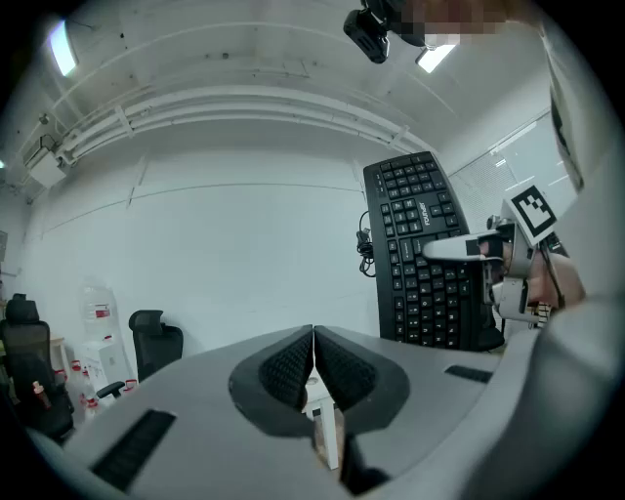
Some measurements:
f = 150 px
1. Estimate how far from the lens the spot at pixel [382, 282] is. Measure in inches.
The spot at pixel [382, 282] sits about 8.4 inches away.
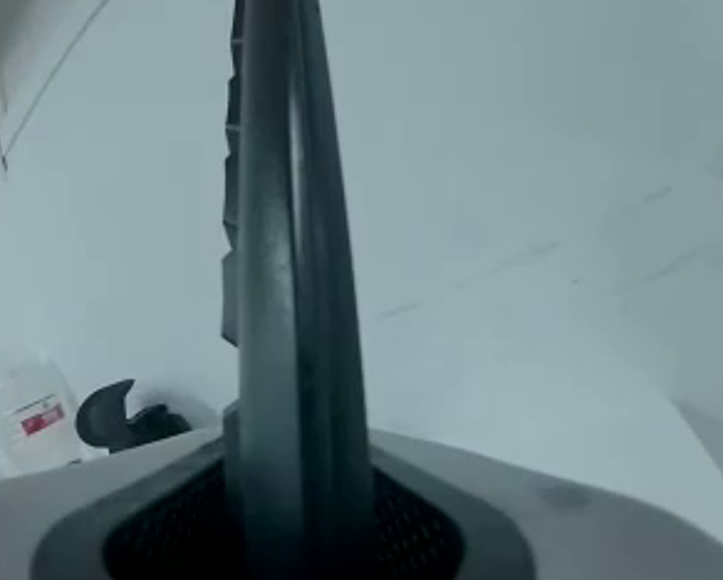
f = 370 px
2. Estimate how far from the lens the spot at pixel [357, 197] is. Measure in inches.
The spot at pixel [357, 197] sits about 24.8 inches away.
